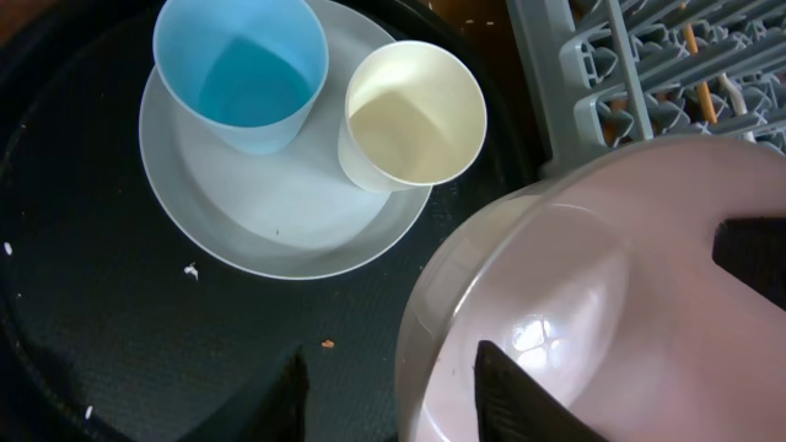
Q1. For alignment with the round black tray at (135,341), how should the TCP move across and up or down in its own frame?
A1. Left 154 mm, down 97 mm.

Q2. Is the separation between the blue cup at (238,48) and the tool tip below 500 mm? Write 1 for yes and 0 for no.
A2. 1

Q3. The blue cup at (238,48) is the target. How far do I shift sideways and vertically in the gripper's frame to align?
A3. Left 90 mm, up 61 mm.

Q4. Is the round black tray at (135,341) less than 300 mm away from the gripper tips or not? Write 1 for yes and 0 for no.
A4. 1

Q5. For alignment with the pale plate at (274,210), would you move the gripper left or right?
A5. Left.

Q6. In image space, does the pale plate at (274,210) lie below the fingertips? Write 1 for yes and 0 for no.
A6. 0.

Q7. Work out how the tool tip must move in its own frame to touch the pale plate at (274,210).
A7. Left 78 mm, down 36 mm, forward 168 mm.

